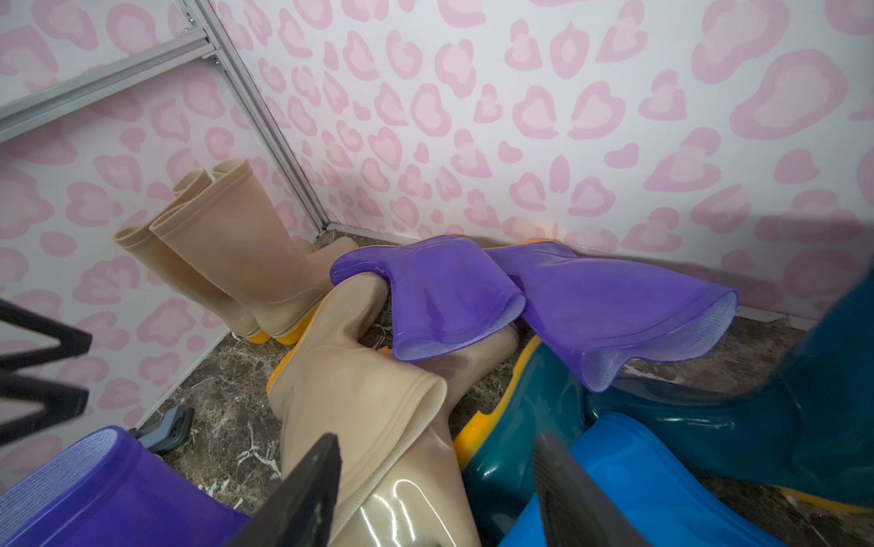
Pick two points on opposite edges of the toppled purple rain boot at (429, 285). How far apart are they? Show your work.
Physical span ≈ 15.6 cm
Opposite edges: (392, 317), (477, 246)
Span in the image = √((477 − 392)² + (317 − 246)²) = 111 px
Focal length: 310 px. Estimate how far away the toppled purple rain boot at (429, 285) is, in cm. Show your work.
Distance = focal length × physical span ÷ span in the image = 310 × 15.6 ÷ 111 = 43.6 cm
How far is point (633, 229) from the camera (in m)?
0.437
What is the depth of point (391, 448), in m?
0.279
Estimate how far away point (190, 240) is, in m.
0.380
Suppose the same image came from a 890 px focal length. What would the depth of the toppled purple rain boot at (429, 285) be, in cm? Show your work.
Distance = focal length × physical span ÷ span in the image = 890 × 15.6 ÷ 111 = 125.1 cm
